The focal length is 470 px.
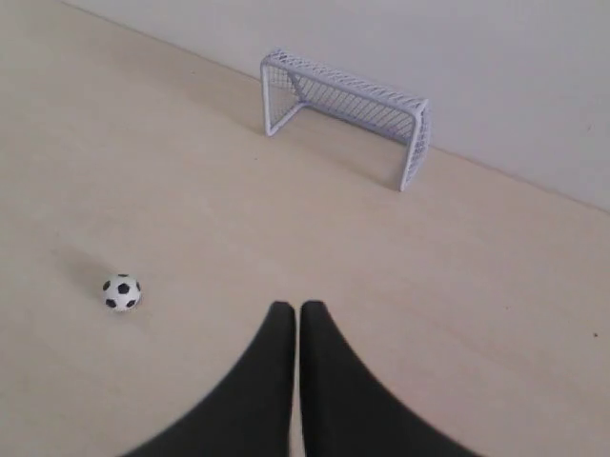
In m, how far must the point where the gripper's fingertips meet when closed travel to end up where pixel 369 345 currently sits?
0.34

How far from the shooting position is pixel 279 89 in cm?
65.3

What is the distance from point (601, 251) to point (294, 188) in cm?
34.9

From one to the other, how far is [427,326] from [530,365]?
95mm

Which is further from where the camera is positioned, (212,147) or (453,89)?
(212,147)

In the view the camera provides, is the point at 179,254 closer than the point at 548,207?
Yes

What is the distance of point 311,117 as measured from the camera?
665 mm

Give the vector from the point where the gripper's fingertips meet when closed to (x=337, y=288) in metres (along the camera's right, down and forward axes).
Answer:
(0.036, 0.050, 0.364)

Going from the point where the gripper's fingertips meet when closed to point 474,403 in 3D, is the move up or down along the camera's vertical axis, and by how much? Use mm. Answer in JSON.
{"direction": "down", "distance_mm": 136}

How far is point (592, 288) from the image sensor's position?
48.6cm

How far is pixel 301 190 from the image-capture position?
0.57 metres

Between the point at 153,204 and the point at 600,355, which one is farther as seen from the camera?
the point at 153,204

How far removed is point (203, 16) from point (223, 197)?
0.978ft

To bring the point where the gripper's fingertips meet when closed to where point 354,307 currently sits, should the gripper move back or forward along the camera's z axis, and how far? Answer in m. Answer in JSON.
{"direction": "forward", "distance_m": 0.350}

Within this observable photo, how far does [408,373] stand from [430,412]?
36mm

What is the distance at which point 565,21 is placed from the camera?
1.419ft

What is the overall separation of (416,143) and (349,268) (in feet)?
0.52

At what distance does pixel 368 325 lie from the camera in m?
0.46

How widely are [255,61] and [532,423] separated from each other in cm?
56.1

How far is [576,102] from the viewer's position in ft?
1.57

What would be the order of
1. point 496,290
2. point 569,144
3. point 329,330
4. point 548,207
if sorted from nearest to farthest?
point 329,330, point 496,290, point 569,144, point 548,207

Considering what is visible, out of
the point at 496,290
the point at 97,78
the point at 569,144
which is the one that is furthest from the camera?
the point at 97,78

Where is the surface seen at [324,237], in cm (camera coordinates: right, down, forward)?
(2.4, 3.2, 52.6)

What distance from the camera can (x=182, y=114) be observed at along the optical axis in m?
0.67

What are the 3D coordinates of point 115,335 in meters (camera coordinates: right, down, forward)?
(-0.178, 0.120, 0.450)

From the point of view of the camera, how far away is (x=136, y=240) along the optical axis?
52.3 cm

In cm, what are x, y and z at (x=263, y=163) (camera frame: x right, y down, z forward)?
(-5.1, -5.9, 60.3)
